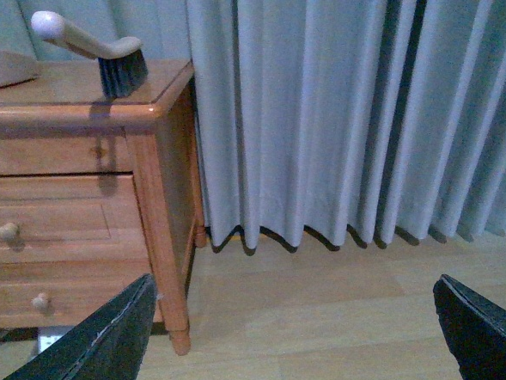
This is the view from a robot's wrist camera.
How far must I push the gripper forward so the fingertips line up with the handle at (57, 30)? Looks like 30.5 centimetres.
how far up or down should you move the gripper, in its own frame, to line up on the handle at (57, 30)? Go 5.6 centimetres up.
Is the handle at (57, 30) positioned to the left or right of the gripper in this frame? I'm going with left.
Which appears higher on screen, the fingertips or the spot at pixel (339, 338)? The fingertips are higher in the picture.
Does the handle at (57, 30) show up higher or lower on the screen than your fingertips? In the image, the handle at (57, 30) appears higher than the fingertips.
